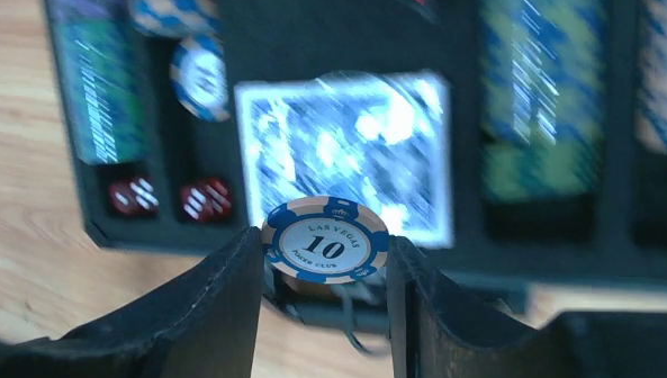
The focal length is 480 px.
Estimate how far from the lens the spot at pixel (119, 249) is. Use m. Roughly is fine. I'd estimate 0.27 m.
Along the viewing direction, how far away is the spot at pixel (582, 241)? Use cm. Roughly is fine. Somewhere near 18 cm.
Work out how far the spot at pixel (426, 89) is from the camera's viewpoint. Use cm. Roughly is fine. Looks like 18 cm.
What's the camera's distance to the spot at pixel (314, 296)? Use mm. Around 270 mm.
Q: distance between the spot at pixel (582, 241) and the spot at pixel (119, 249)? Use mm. It's about 235 mm.
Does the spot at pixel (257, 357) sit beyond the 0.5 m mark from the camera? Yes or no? No
